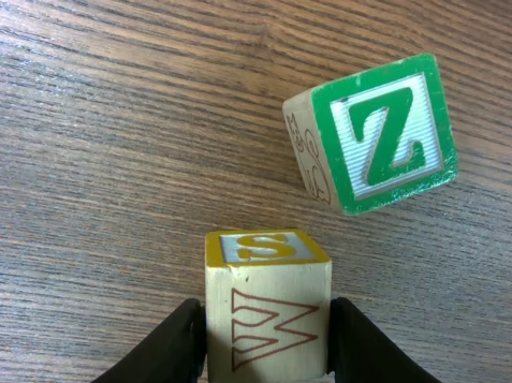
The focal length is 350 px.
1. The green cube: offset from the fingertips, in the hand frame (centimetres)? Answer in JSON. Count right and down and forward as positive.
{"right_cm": 2.3, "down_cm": -5.3, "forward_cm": 0.5}
